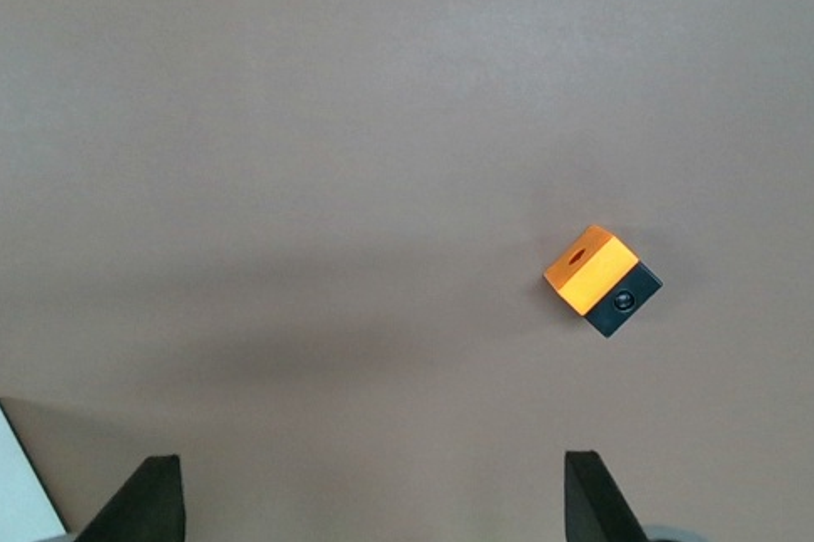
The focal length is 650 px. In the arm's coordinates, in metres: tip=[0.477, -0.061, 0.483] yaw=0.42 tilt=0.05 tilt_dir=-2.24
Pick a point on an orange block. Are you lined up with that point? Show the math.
Orange block: pixel (598, 260)
Going straight down, the gripper lands at: (421, 218)
Gap right in the image ~ 0.158 m
Gap up in the image ~ -0.031 m
Image right, in the arm's axes = (cos(yaw), sin(yaw)) = (cos(0.42), sin(0.42)) = (0.913, 0.408)
Image up, in the arm's axes = (-sin(yaw), cos(yaw)) = (-0.408, 0.913)
Move = gap right * image right + gap up * image up = 0.158 * (0.913, 0.408) + (-0.031) * (-0.408, 0.913) = (0.157, 0.036) m
Goal = tip + move = (0.477, -0.061) + (0.157, 0.036) = (0.634, -0.025) m
Length of the move = sqrt(0.157**2 + 0.036**2) = 0.161 m
Lined up (within 0.02 m)? 0.161 >= 0.02, so no
